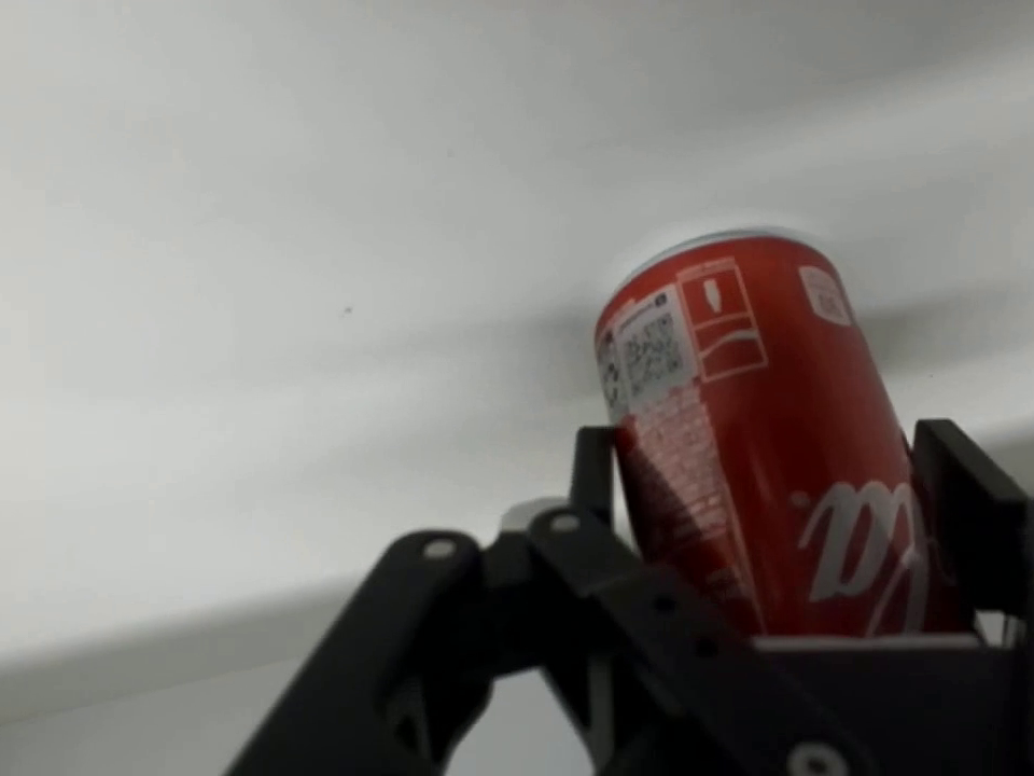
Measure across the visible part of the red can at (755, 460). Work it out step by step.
Physical size: about 5.5 cm
Edge pixels: (628, 504), (894, 413)
Size in pixels = sqrt((894 - 628)^2 + (504 - 413)^2) = 281 px
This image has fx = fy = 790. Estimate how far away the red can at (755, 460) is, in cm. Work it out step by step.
Depth = focal length * physical size / size in pixels = 790 * 5.5 / 281 = 15.5 cm
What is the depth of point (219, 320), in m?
0.156
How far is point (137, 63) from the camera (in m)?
0.108
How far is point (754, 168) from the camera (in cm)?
14.6
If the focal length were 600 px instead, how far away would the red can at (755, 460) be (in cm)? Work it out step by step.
Depth = focal length * physical size / size in pixels = 600 * 5.5 / 281 = 11.7 cm
